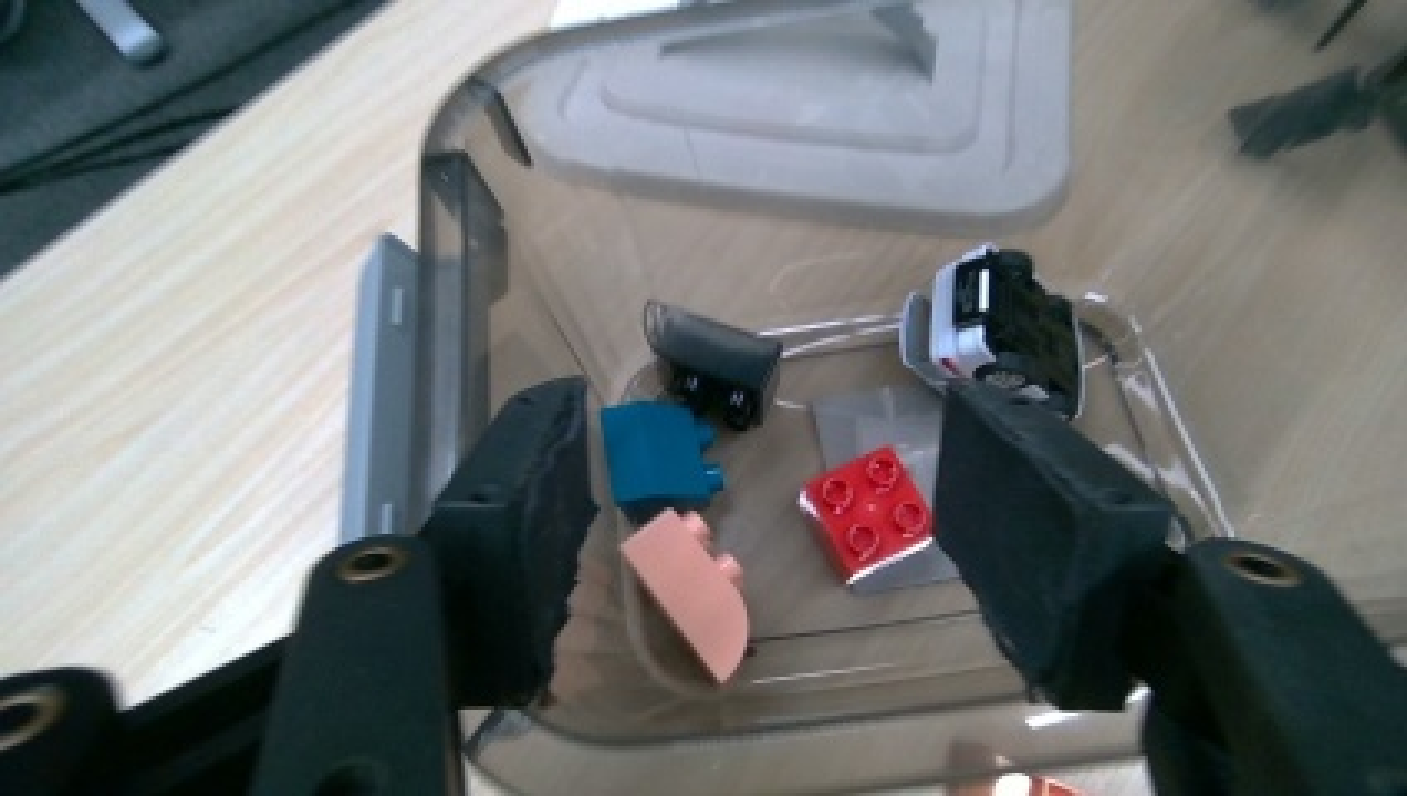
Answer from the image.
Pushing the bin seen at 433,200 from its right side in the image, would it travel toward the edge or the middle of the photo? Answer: the edge
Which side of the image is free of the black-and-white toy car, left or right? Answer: left
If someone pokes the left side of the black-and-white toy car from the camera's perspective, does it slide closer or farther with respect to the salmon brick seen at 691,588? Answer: farther
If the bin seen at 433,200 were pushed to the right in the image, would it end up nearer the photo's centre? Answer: yes
